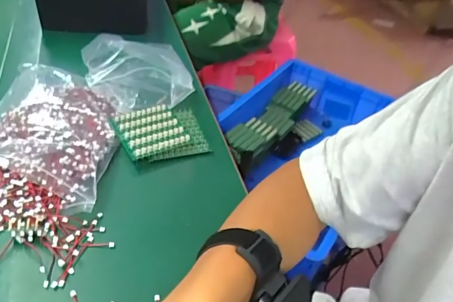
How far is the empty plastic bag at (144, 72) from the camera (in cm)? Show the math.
Opposite edges: (85, 75), (191, 76)
True span ≈ 14.7 cm
Span in the image = √((191 - 85)² + (76 - 75)²) = 106 px
Focal length ≈ 370 px
Depth = focal length · true span / span in the image = 370 · 14.7 / 106 = 51.3 cm
